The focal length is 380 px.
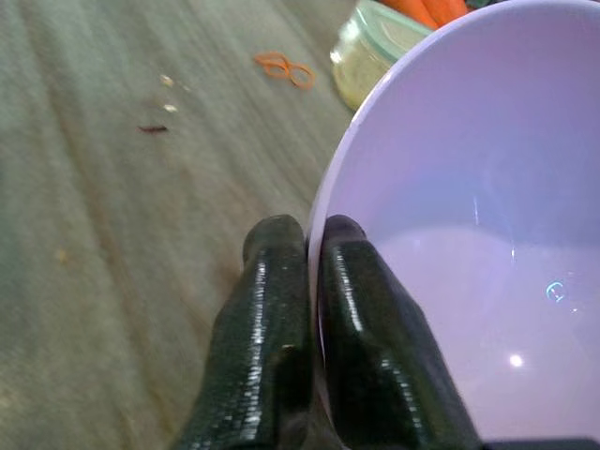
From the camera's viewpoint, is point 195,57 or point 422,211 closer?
point 422,211

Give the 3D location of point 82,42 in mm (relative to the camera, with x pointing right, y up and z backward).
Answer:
(-89, 73, -155)

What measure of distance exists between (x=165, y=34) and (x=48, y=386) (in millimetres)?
159

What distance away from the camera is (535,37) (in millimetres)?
104

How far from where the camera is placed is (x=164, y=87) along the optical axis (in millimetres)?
160

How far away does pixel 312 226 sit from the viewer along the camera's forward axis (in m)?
0.087

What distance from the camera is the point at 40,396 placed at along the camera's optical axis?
0.086m

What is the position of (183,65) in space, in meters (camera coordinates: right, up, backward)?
(-0.053, 0.071, -0.173)

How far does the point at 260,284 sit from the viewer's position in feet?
0.216

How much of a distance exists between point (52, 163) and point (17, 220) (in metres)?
0.023

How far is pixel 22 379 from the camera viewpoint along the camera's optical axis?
86mm

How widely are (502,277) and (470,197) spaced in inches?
1.36

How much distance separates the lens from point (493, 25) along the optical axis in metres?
0.095

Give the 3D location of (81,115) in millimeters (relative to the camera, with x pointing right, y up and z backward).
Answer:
(-77, 37, -134)

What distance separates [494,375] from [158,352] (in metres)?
0.115

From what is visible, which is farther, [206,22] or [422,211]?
[206,22]

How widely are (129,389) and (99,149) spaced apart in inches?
3.13

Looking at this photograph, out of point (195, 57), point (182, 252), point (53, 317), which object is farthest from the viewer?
point (195, 57)

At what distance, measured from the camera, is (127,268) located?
110 millimetres

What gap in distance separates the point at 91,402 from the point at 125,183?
6.7 centimetres

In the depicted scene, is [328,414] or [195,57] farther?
[195,57]

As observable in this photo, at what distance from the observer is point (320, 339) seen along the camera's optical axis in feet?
0.239

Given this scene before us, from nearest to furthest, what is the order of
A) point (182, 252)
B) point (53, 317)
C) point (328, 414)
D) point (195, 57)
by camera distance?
point (328, 414)
point (53, 317)
point (182, 252)
point (195, 57)
